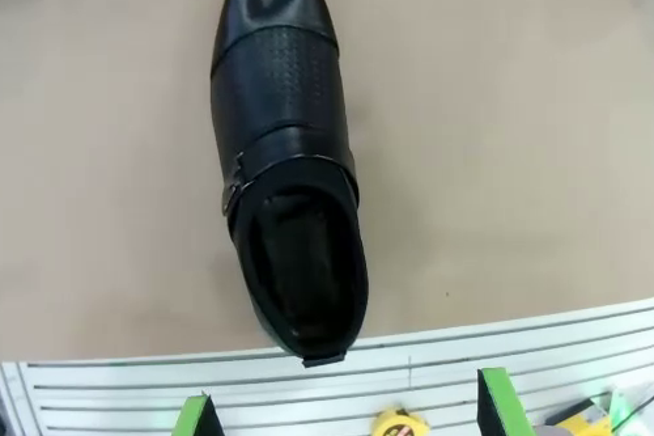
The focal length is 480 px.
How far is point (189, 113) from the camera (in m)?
0.317
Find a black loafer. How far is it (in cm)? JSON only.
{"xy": [275, 79], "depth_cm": 26.4}
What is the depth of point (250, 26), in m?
0.271
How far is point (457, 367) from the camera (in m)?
0.549
